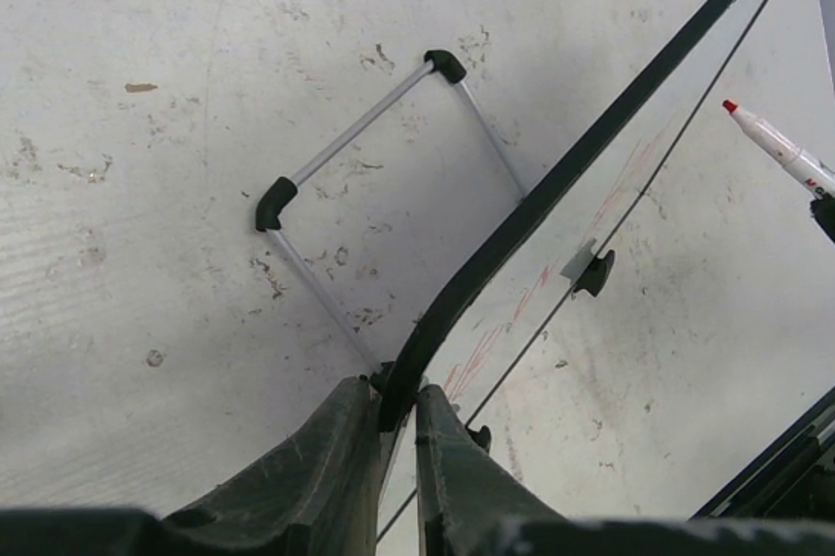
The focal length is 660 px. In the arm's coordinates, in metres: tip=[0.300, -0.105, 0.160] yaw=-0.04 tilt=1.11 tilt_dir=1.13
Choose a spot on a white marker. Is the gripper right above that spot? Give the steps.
White marker: pixel (799, 163)
Where the gripper would land: (178, 385)
Error right in the picture ≈ 0.175 m
Error up in the picture ≈ 0.085 m
Picture right, in the arm's axes = (cos(yaw), sin(yaw)) = (cos(-0.04), sin(-0.04)) = (0.999, -0.040)
Picture up, in the arm's axes = (-sin(yaw), cos(yaw)) = (0.040, 0.999)
Move = error right · picture right + error up · picture up = 0.175 · (0.999, -0.040) + 0.085 · (0.040, 0.999) = (0.178, 0.078) m
Target = tip + move = (0.300, -0.105) + (0.178, 0.078) = (0.478, -0.027) m
Distance to move = √(0.178² + 0.078²) = 0.194 m
Lined up (within 0.02 m)? 0.194 ≥ 0.02, so no
